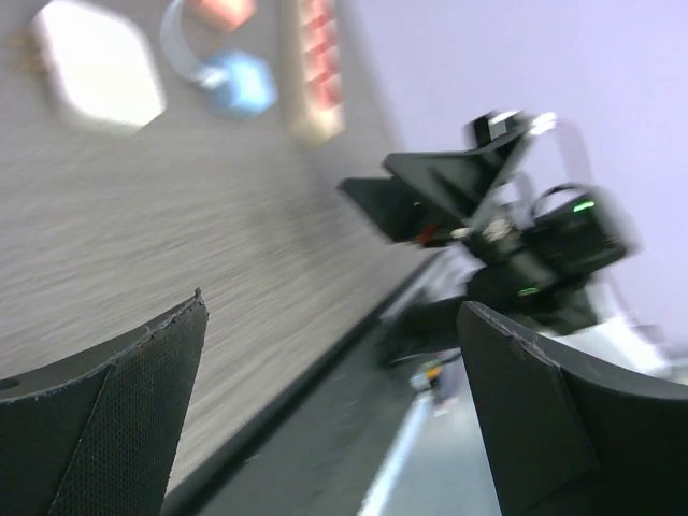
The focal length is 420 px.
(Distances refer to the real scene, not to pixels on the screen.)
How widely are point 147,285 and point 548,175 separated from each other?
683mm

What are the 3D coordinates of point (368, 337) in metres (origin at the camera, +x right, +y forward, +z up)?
(0.024, 0.445, -0.081)

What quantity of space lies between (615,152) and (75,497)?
79.6 cm

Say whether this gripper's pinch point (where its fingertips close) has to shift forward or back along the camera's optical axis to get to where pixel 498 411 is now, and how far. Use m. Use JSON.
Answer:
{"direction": "back", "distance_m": 0.033}

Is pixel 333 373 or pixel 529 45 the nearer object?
pixel 333 373

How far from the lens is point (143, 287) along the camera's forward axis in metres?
0.237

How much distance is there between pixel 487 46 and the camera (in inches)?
27.54

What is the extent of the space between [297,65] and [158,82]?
0.211 metres

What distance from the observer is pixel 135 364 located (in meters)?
0.098

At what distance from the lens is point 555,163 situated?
0.709 meters

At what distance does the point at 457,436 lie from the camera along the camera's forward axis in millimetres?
579

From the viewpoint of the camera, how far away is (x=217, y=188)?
0.313m

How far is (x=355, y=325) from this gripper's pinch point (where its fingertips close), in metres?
0.286

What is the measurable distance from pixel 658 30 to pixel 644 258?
0.344m

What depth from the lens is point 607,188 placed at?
687 millimetres

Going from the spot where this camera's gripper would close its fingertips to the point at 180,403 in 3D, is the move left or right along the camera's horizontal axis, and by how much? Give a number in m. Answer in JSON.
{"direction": "left", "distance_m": 0.046}

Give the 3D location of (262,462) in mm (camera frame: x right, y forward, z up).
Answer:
(-53, 272, -131)

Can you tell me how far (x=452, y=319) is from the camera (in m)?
0.489

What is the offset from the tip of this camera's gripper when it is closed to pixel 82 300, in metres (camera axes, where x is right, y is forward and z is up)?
(-0.126, 0.057, -0.002)

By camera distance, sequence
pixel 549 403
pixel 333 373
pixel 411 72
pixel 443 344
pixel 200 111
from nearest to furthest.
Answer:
pixel 549 403 → pixel 200 111 → pixel 333 373 → pixel 443 344 → pixel 411 72

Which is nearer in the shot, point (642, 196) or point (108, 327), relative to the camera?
point (108, 327)

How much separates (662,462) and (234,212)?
300 millimetres

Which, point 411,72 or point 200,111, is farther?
point 411,72

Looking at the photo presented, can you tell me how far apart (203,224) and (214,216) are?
0.54 inches

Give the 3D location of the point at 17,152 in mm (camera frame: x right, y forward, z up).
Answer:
(-157, 200, 52)

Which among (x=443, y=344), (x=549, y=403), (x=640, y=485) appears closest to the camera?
(x=640, y=485)

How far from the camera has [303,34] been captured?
471mm
